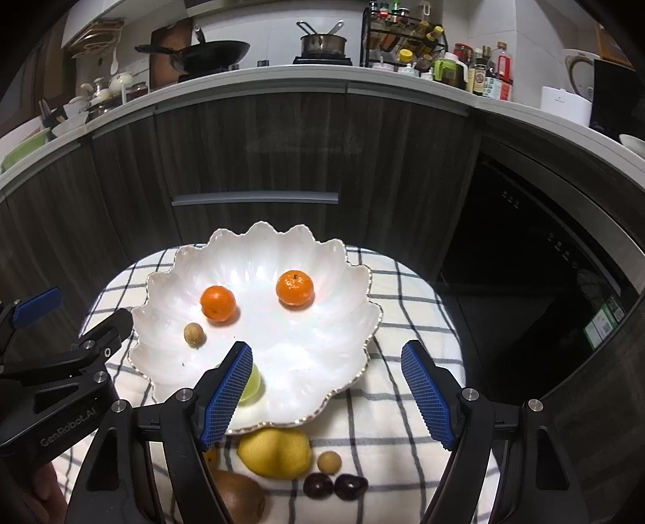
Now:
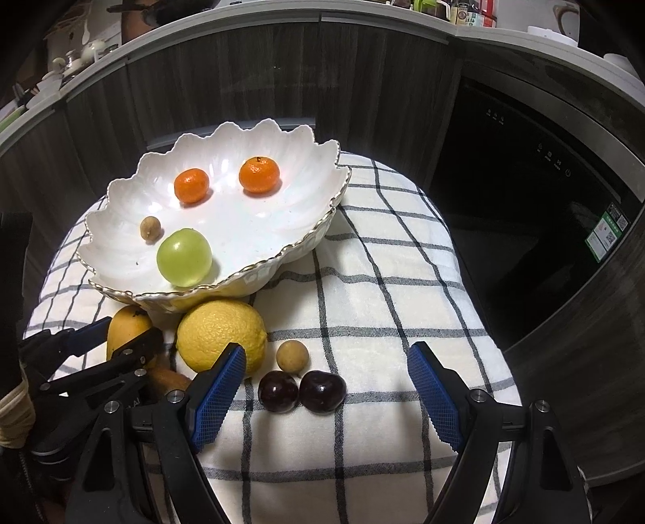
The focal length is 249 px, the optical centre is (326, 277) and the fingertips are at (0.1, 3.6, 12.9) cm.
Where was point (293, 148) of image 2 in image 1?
[325, 265]
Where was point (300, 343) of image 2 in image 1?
[335, 453]
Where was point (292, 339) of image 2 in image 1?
[329, 449]
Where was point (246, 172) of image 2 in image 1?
[282, 287]
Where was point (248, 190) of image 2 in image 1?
[284, 302]
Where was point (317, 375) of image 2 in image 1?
[348, 477]
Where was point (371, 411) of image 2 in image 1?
[386, 497]
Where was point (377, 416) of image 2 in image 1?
[390, 501]
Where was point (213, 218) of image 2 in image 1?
[253, 330]
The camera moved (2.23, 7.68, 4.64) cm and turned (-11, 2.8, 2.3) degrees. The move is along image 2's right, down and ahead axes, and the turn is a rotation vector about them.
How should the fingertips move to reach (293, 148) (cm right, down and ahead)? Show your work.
In image 1: (325, 265)
Lens distortion: too large to triangulate
Estimated depth ≈ 27.7 cm
Right of the camera ≈ -4.1 cm
Down from the camera ≈ -16.0 cm
From the fingertips = (right, down, depth) - fingertips = (-4.1, -16.0, 27.7) - (0.1, 3.6, 12.9) = (-4.2, -19.6, 14.8) cm
If I closed now, would that point be between the fingertips? no
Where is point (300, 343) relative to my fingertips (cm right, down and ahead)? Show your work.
In image 1: (335, 453)
Lens distortion: too large to triangulate
Estimated depth ≈ 16.3 cm
Right of the camera = (x - centre x) * depth / focal length = (300 - 326) * 16.3 / 249 = -1.7 cm
Down from the camera = (y - centre y) * depth / focal length = (343 - 277) * 16.3 / 249 = 4.3 cm
From the fingertips = (right, down, depth) - fingertips = (-1.7, 4.3, 16.3) - (0.1, 3.6, 12.9) = (-1.8, 0.7, 3.4) cm
If I closed now, would that point be between the fingertips? no
